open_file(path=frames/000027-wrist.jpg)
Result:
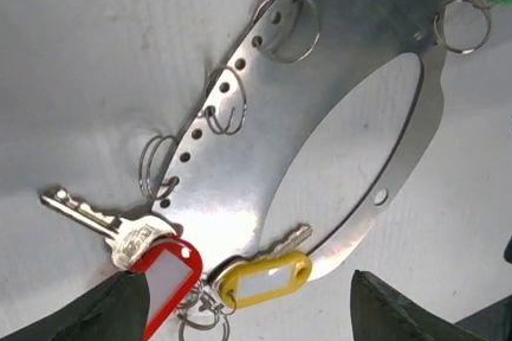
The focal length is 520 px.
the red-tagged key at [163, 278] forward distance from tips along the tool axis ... 31 mm
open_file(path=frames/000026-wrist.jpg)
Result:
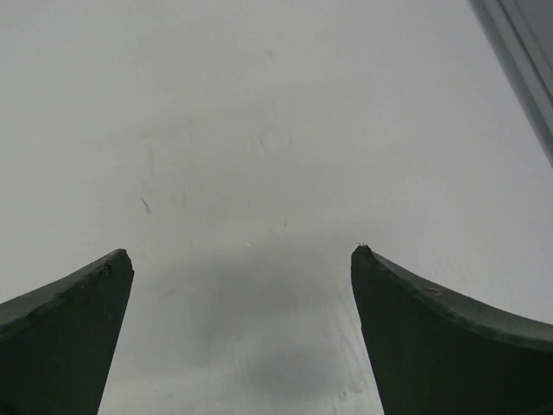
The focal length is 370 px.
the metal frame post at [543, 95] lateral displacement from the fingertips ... right by 224 mm
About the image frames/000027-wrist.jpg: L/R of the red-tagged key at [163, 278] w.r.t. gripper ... left
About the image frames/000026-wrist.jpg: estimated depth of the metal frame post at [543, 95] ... 275 mm
